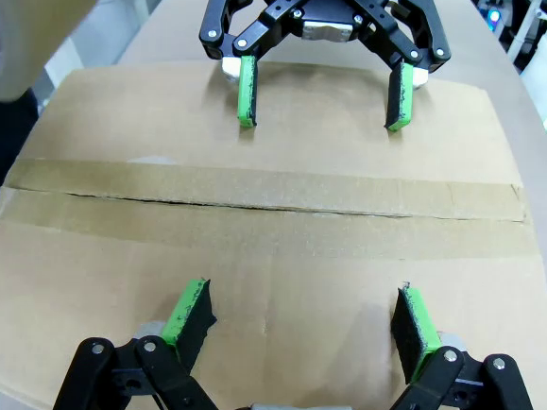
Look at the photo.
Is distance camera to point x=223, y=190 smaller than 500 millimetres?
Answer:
yes
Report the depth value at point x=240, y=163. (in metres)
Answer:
0.200 metres
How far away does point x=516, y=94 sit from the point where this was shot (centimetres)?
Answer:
37.2 centimetres
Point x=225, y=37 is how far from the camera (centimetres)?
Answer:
20.5 centimetres
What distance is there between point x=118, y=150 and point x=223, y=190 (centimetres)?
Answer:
7.6 centimetres
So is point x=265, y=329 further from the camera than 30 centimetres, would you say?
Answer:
no
